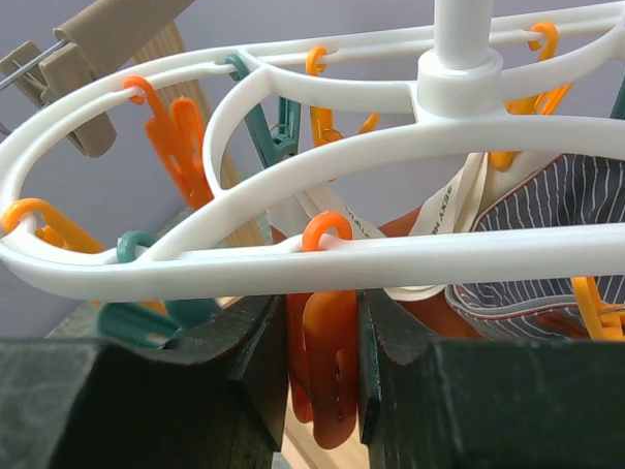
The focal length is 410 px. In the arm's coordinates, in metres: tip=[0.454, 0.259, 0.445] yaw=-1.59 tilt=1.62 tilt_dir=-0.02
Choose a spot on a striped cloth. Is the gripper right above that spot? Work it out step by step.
Striped cloth: pixel (580, 189)
Spot straight below the gripper: (324, 269)
Offset right in the image ~ 0.122 m
Offset up in the image ~ 0.064 m
Image right, in the arm's axes = (cos(yaw), sin(yaw)) = (cos(-1.59), sin(-1.59)) = (-0.019, -1.000)
Image up, in the arm's axes = (-sin(yaw), cos(yaw)) = (1.000, -0.019)
Move = offset right * image right + offset up * image up = 0.122 * (-0.019, -1.000) + 0.064 * (1.000, -0.019) = (0.062, -0.123) m
Goal = tip + move = (0.454, 0.259) + (0.062, -0.123) = (0.516, 0.136) m
Length of the move = sqrt(0.062**2 + (-0.123)**2) = 0.138 m
Lined up (within 0.02 m)? 0.138 >= 0.02, so no
